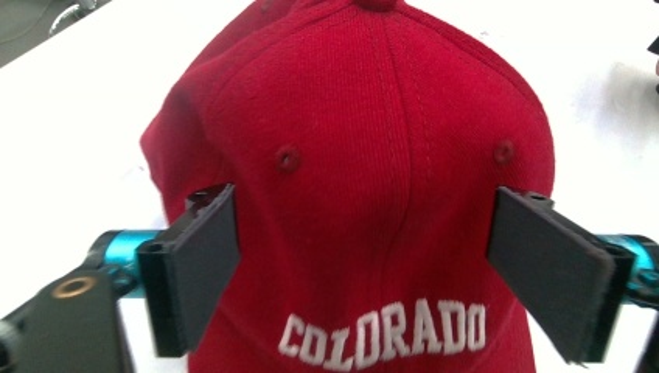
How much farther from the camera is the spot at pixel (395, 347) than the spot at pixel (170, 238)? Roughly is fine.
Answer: 5 centimetres
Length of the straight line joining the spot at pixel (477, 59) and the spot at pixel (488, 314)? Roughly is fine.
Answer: 8 centimetres
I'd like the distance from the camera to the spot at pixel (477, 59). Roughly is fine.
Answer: 11 centimetres
